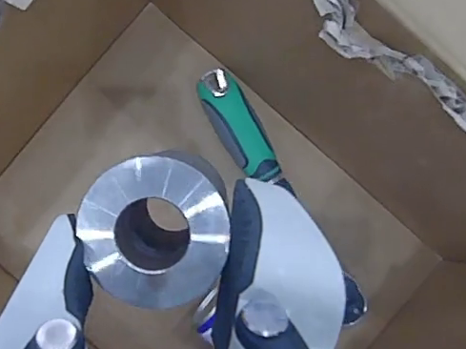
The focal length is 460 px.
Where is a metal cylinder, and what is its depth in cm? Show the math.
Position in the image: (151, 262)
Opposite edges: (141, 156), (167, 307)
Size in pixels = √((167 − 141)² + (307 − 156)²) = 153 px
True size ≈ 3.6 cm
Distance = focal length × true size / size in pixels = 460 × 3.6 / 153 = 10.8 cm
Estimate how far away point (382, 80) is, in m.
0.203
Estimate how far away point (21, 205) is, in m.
0.333
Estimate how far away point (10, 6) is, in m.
0.205
